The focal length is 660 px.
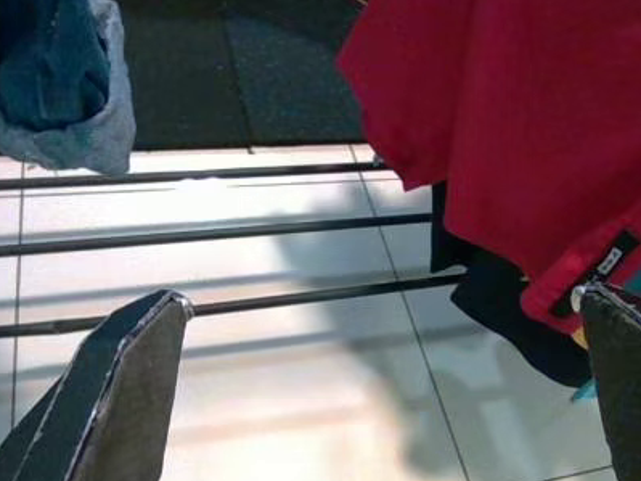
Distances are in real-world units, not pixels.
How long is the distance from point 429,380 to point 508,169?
45.8cm

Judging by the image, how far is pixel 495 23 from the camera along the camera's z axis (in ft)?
1.969

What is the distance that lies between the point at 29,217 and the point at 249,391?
459mm

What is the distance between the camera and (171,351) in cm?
10.3

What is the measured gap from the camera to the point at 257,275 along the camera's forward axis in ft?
3.484

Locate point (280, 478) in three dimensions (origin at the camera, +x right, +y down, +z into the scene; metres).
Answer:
(-0.054, 0.320, 0.884)

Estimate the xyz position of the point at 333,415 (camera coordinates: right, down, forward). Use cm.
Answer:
(1.9, 25.3, 94.6)

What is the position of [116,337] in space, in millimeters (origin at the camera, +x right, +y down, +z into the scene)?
(-27, 13, 88)

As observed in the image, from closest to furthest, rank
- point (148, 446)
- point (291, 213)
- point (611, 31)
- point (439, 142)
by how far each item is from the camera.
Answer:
point (148, 446)
point (611, 31)
point (439, 142)
point (291, 213)

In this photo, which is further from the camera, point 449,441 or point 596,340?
point 449,441

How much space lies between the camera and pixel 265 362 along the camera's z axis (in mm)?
975

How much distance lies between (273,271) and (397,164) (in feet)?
1.126

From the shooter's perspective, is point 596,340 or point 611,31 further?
point 611,31

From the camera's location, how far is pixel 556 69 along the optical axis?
1.872 feet

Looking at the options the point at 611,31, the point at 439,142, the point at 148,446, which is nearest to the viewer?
the point at 148,446

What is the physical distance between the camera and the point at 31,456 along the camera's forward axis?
0.071 m

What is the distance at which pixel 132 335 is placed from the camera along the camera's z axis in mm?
88

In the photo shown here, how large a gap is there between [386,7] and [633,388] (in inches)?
27.63

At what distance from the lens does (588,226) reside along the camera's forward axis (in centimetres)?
60.9

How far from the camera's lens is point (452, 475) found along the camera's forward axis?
0.928 metres

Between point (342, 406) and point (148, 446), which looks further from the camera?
point (342, 406)

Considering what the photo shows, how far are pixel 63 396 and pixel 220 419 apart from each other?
2.869 ft
